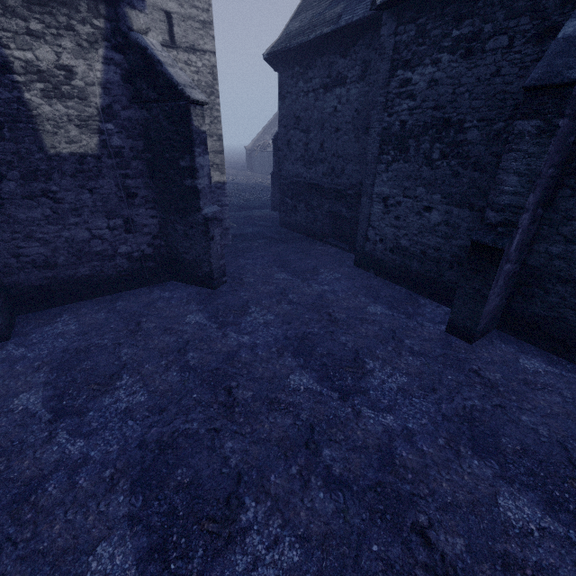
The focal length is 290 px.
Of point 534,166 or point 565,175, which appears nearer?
point 534,166

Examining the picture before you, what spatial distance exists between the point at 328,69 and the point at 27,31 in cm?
817

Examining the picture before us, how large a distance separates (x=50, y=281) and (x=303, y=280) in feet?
22.4

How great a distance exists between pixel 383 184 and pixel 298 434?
7.18 metres

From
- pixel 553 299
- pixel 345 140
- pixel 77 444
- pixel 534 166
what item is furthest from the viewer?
pixel 345 140

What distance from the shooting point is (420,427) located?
14.8ft

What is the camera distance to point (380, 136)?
8180mm

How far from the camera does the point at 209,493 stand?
363 cm

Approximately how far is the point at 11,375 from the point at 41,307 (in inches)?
104

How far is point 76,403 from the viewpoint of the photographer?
4863 mm

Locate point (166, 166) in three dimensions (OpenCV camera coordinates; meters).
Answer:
(-3.09, -3.12, 7.36)

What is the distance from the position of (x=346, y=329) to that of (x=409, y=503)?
3.67 metres

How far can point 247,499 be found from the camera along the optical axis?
141 inches

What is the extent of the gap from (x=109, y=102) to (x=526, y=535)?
1046 cm

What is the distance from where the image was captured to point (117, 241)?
7871mm

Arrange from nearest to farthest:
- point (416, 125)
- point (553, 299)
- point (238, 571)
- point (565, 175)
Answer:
point (238, 571), point (565, 175), point (553, 299), point (416, 125)

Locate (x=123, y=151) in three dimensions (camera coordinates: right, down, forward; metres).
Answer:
(-4.10, -3.40, 7.19)

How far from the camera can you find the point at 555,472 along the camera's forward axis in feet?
12.8

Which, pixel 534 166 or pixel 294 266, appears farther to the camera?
pixel 294 266

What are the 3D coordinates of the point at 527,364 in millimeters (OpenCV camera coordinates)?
(4828, 1531, 5797)

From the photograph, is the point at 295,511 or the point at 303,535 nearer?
the point at 303,535

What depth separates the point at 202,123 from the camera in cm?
699

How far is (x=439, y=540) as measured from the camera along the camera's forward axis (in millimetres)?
3221
